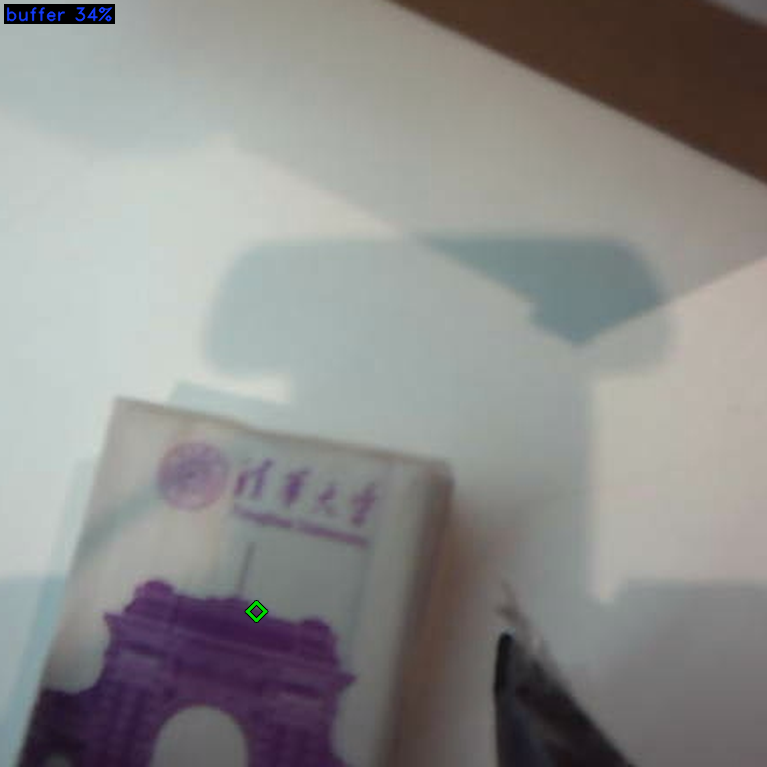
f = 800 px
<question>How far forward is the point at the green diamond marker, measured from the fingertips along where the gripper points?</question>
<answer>13 mm</answer>
